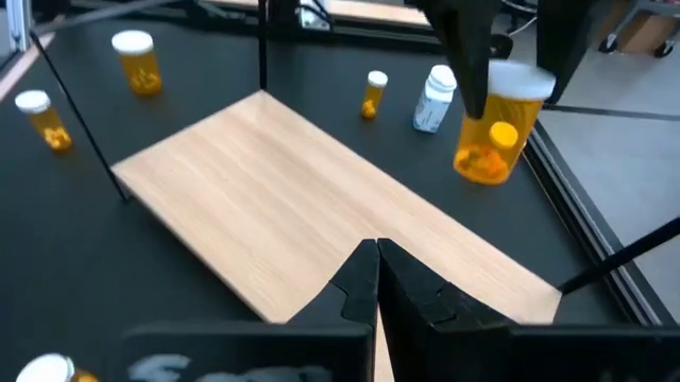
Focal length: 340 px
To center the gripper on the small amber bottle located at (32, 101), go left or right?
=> left
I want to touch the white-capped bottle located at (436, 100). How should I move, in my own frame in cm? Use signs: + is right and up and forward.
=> 12, 1, 39
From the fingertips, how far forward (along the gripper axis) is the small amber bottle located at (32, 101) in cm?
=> 26
